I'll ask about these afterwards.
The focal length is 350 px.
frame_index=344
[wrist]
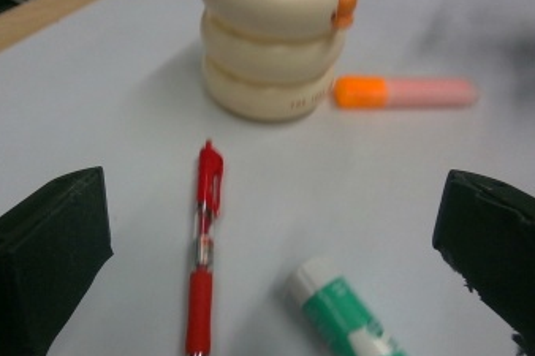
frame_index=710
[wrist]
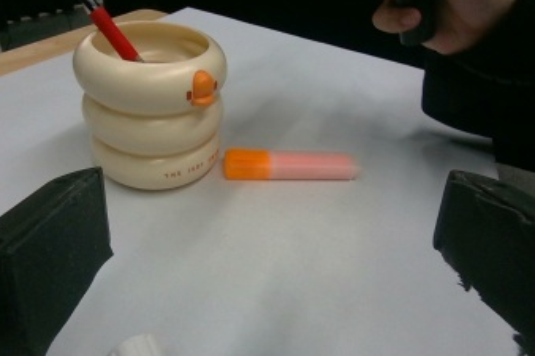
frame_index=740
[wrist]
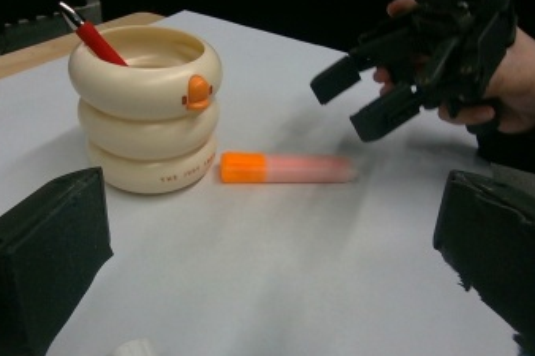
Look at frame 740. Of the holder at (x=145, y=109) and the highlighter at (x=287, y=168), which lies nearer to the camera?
holder
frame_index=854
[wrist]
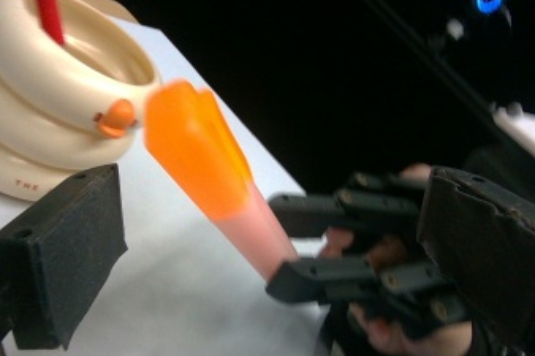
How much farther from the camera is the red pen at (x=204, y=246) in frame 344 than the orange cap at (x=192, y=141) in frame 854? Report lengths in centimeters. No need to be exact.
10
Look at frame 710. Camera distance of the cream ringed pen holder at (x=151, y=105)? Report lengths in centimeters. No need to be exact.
21
